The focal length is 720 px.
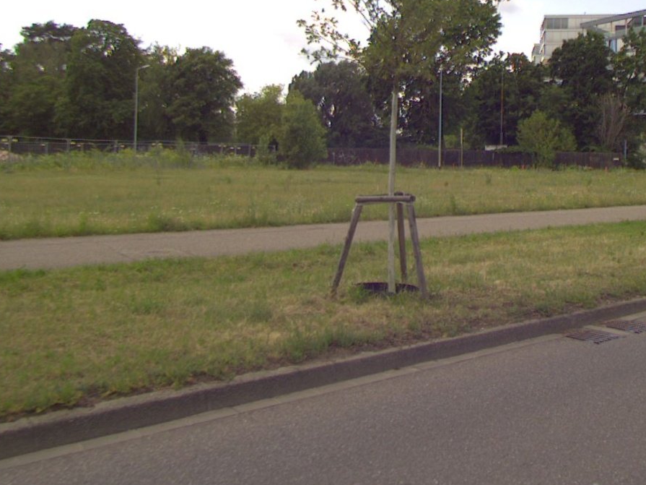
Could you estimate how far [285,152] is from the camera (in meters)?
52.0

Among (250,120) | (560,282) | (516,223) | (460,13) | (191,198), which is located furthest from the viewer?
(250,120)

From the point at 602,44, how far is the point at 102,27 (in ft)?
180

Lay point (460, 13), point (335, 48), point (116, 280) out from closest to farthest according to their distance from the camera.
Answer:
point (460, 13) → point (335, 48) → point (116, 280)

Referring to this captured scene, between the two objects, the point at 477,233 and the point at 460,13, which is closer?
the point at 460,13

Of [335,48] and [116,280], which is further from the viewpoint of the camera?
[116,280]

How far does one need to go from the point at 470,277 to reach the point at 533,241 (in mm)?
4656

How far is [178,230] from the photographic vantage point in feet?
42.8

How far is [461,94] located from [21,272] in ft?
235

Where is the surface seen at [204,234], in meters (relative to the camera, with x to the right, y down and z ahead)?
(-2.01, -0.16, 12.58)

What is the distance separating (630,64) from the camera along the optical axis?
242 ft

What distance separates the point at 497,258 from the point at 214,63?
226 feet

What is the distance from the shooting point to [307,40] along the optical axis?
732 centimetres

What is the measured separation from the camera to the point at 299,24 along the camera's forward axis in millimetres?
7291

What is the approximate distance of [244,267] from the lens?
31.3ft

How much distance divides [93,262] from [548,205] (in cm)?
1339

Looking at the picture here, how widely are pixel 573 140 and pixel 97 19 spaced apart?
175ft

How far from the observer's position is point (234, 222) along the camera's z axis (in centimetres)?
1384

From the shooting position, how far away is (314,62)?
6.69 m

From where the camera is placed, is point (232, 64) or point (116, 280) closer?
point (116, 280)

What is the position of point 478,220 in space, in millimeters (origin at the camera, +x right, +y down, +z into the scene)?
(3464, -460, 15779)

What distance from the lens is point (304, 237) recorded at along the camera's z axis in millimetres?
12622

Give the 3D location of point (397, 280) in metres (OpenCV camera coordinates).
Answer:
(0.84, 0.40, 7.96)
